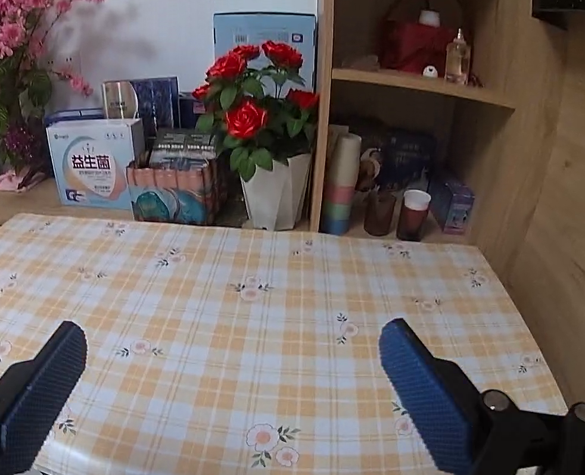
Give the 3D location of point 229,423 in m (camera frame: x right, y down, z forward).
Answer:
(-0.070, 0.229, 0.405)

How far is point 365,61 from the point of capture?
0.640m

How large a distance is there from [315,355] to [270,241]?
0.313 meters

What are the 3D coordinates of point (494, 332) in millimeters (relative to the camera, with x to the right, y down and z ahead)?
(365, 168, 567)

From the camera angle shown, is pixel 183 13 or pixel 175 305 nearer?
pixel 175 305

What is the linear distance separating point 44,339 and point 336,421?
45.0cm

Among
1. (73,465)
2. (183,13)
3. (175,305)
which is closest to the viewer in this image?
(73,465)

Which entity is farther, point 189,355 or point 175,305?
point 175,305

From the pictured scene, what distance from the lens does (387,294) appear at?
64.6 centimetres

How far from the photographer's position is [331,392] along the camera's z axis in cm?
46.0

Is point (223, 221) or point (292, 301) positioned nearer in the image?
point (292, 301)

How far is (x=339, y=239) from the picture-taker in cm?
79.9

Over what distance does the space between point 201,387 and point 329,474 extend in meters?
0.203

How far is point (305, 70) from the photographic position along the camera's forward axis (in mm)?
891

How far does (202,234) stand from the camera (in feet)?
2.532

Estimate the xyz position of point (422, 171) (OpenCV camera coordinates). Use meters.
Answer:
(0.380, -0.185, 1.008)

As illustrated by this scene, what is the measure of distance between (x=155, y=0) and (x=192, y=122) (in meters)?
0.407

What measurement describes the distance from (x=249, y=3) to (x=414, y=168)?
2.161ft

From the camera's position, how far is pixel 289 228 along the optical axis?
0.866 meters

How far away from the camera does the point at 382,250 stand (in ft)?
2.537

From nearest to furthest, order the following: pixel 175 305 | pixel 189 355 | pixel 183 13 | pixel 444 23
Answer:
pixel 189 355
pixel 175 305
pixel 444 23
pixel 183 13

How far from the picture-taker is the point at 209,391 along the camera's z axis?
44.3 centimetres

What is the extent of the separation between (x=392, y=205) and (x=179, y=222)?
19.78 inches
